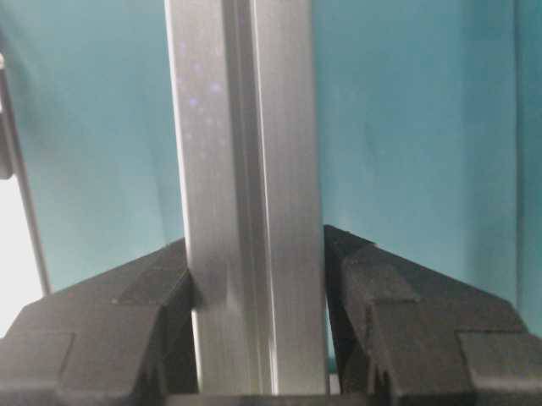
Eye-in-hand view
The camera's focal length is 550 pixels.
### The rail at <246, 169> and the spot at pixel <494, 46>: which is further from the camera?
the spot at pixel <494, 46>

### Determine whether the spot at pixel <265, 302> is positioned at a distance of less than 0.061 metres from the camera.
no

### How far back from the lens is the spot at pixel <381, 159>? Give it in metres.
~0.490 metres

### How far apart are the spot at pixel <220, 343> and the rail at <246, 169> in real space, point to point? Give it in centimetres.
~3.6 centimetres

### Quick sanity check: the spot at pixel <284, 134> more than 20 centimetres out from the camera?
no

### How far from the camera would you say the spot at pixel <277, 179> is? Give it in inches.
~4.3 inches

